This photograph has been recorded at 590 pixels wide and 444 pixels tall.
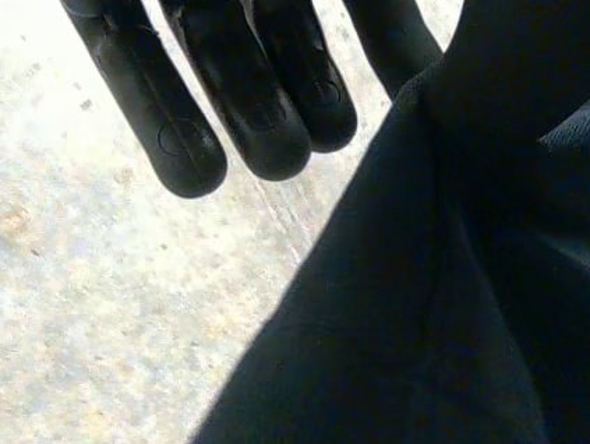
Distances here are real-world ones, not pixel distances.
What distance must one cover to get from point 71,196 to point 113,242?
6.3cm

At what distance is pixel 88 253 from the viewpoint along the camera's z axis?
0.579 meters

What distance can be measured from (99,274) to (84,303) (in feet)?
0.105

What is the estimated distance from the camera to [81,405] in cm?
57.0

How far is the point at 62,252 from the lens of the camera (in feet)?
1.878

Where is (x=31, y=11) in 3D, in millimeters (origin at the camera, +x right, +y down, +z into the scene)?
(-273, -218, 572)

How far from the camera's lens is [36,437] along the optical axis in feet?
1.830

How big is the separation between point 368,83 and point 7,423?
53.5cm

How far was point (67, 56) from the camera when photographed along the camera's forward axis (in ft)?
1.906

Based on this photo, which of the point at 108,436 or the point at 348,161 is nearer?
the point at 108,436

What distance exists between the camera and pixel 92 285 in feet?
1.899

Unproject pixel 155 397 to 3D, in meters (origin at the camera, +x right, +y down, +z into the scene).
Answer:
(-0.143, 0.180, 0.590)

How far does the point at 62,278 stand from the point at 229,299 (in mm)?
170

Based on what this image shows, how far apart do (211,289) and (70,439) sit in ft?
0.638

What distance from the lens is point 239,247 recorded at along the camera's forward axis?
624 millimetres

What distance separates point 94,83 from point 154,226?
0.542 ft

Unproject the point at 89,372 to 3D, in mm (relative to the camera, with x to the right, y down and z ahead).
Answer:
(-204, 149, 574)

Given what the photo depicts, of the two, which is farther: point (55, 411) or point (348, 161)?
point (348, 161)

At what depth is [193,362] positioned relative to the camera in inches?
23.75

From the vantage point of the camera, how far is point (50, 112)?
575 mm
